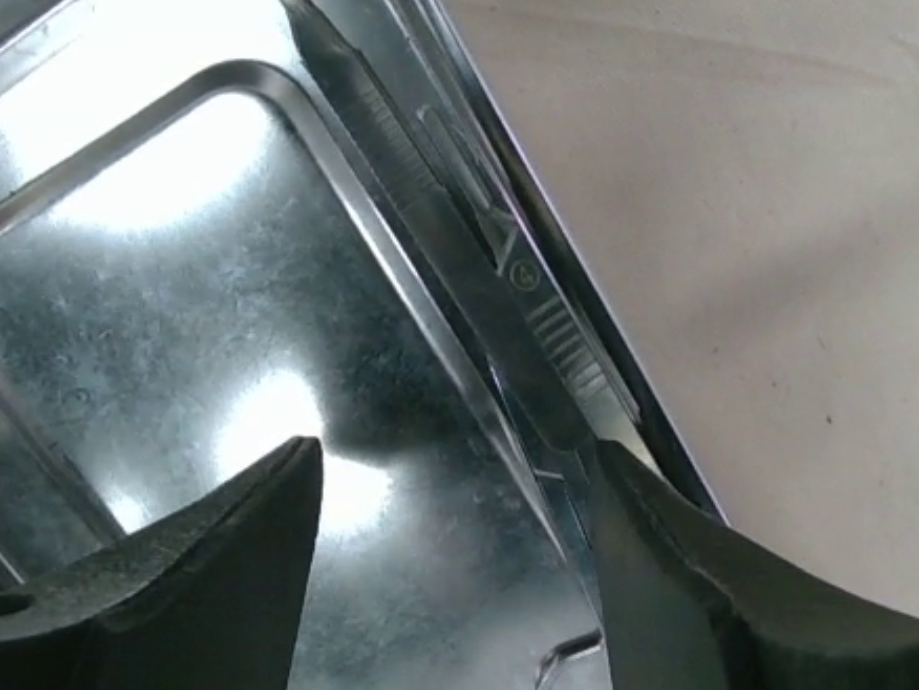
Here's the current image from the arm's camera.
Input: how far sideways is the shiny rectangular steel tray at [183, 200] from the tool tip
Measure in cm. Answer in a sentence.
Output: It comes to 5.5 cm to the left.
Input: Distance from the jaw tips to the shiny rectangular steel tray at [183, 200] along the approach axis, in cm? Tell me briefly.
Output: 4.9 cm more.
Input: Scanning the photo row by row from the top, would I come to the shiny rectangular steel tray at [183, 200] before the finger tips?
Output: Yes.
